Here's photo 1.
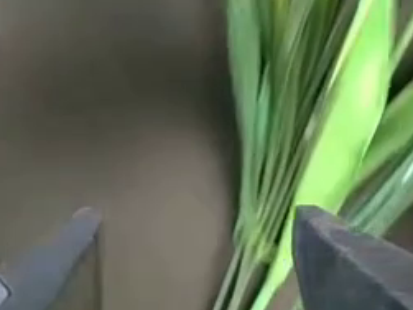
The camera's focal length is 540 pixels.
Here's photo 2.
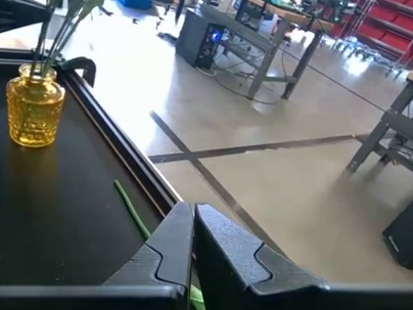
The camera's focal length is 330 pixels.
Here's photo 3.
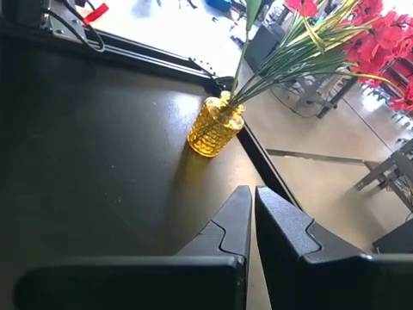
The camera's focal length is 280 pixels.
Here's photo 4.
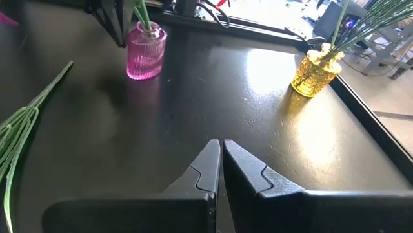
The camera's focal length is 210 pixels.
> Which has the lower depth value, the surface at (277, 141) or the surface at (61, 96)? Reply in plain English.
The surface at (61, 96), it seems.
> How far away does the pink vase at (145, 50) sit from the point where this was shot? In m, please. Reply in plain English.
Maybe 0.310 metres.
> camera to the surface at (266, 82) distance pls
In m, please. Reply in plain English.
The camera is 0.444 metres from the surface at (266, 82).
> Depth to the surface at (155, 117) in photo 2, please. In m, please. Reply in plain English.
I'd say 2.402 metres.
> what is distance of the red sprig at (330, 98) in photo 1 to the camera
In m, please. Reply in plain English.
Its depth is about 0.168 metres.
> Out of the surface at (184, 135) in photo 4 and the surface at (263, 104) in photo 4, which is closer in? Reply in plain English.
The surface at (184, 135) in photo 4 is closest.
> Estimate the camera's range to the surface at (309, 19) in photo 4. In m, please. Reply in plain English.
I'd say 3.450 metres.
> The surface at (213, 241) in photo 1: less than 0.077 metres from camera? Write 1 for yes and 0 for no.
0
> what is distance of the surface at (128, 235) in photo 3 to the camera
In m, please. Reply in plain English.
0.309 metres.
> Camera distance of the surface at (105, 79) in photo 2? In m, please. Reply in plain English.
The camera is 2.644 metres from the surface at (105, 79) in photo 2.
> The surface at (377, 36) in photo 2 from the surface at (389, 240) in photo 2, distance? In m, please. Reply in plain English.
I get 5.030 metres.
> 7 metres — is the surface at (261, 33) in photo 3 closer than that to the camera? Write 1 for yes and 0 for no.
1
